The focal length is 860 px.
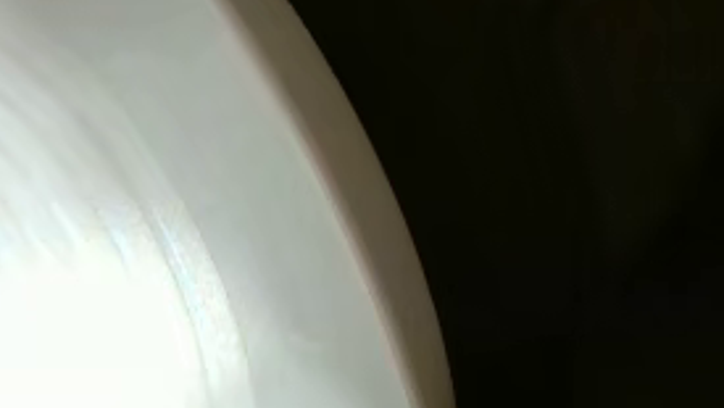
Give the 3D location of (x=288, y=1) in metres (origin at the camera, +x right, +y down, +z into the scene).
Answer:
(-0.008, -0.023, 0.096)

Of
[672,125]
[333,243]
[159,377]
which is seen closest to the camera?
[672,125]

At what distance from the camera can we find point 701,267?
79mm

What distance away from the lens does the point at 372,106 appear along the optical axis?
94 millimetres

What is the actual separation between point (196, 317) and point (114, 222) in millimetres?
17

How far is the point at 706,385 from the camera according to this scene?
0.083 meters

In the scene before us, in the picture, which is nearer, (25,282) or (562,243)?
(562,243)

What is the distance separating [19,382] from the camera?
0.147 metres

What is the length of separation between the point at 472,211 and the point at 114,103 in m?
0.050

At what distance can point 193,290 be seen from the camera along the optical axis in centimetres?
11.7

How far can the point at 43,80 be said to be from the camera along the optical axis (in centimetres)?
11.8

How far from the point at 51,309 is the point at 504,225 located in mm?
79

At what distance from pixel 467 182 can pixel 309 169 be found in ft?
0.059

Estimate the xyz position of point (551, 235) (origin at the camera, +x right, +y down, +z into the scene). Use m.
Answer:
(0.020, 0.003, 0.087)

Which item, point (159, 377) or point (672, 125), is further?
point (159, 377)

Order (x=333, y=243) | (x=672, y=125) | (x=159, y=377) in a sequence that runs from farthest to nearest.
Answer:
(x=159, y=377) → (x=333, y=243) → (x=672, y=125)

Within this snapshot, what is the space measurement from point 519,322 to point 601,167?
2.1 centimetres

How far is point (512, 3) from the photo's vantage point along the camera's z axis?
3.23 inches

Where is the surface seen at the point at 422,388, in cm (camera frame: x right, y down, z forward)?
(0.6, 1.8, 8.4)

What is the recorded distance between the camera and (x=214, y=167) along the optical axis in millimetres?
106

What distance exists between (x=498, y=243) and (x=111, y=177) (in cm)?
5.5

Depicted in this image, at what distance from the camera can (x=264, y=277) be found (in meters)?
0.107

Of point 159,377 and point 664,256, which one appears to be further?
point 159,377
